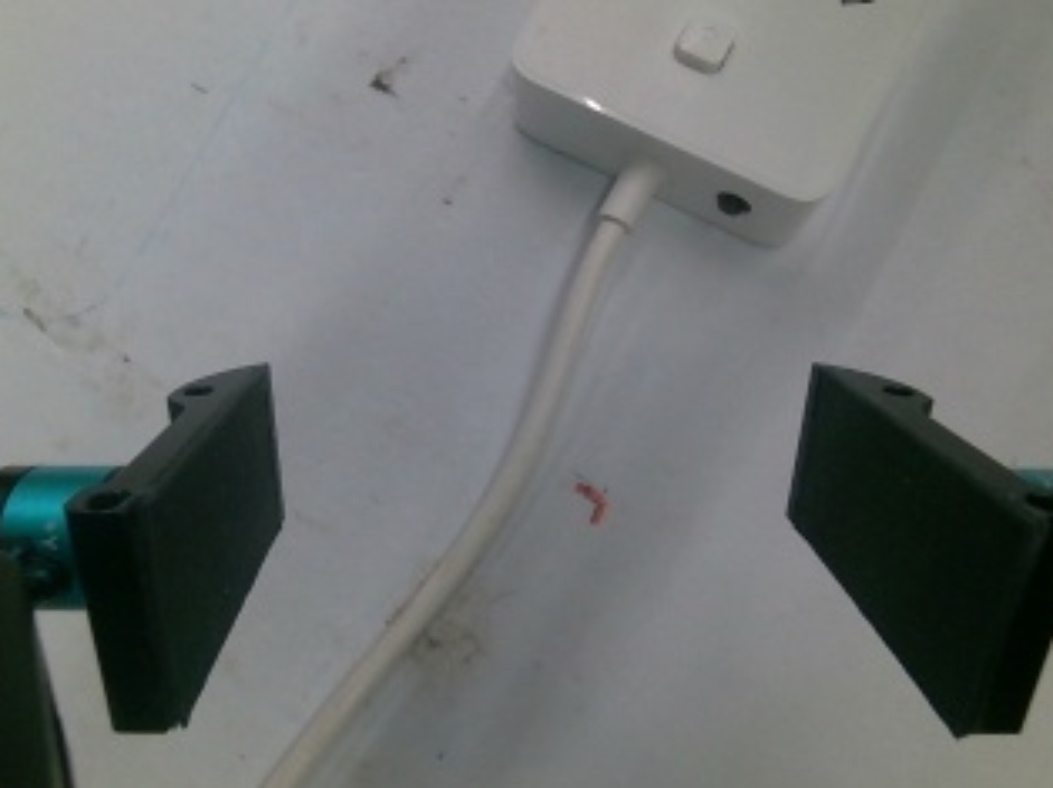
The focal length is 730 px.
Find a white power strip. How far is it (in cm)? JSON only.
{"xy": [732, 88], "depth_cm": 17.3}
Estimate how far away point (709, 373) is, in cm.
19.2
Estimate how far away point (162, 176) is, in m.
0.22
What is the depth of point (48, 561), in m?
0.08
